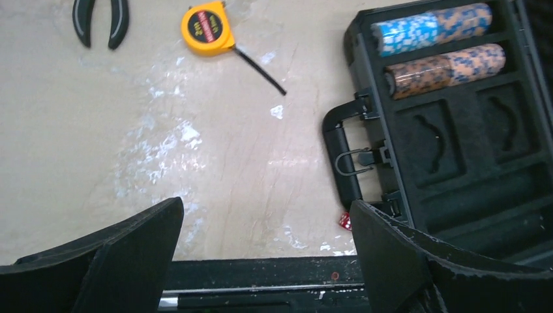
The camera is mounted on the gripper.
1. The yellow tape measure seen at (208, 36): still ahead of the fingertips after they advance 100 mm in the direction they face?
yep
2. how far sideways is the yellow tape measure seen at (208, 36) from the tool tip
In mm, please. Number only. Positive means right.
-77
